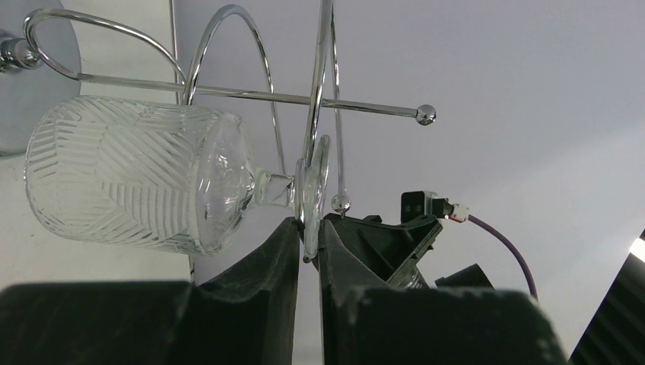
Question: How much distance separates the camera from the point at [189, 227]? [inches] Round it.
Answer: 5 in or so.

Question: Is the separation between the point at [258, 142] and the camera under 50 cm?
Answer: no

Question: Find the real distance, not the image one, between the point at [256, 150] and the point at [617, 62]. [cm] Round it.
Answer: They're about 64 cm apart.

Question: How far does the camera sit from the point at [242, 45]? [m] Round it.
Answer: The point at [242, 45] sits about 0.54 m away.

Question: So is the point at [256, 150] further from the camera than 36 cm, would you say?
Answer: yes

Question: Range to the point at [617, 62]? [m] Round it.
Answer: About 0.56 m from the camera.

